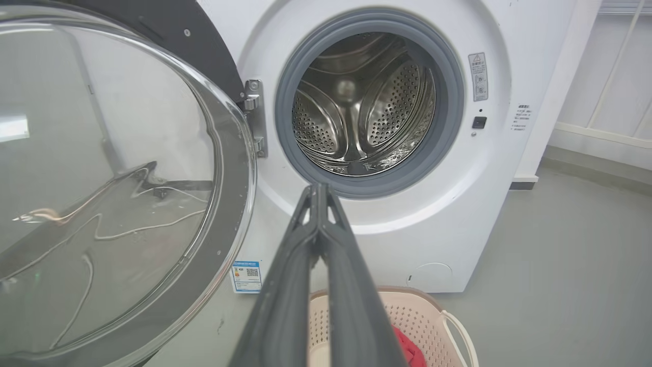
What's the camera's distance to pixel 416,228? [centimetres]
55.1 cm
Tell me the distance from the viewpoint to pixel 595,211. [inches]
40.4 in
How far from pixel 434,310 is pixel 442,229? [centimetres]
16.8 cm
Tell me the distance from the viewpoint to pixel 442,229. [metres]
0.554 m
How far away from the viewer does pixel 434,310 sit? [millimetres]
493 mm
